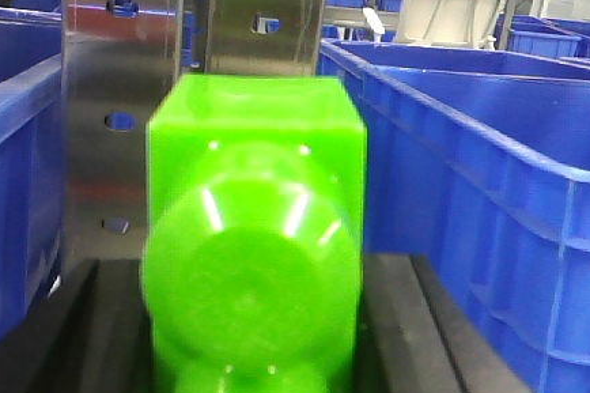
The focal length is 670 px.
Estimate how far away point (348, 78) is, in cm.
67.3
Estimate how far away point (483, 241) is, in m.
0.336
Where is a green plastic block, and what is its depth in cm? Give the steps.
Pixel: (258, 159)
Opposite edges: (143, 268), (360, 276)
Span in the image = √((360 - 143)² + (276 - 268)²) = 217 px
Physical span ≈ 2.9 cm
Depth = focal length × physical span / span in the image = 670 × 2.9 / 217 = 9.0 cm
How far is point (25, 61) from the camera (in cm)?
67.0
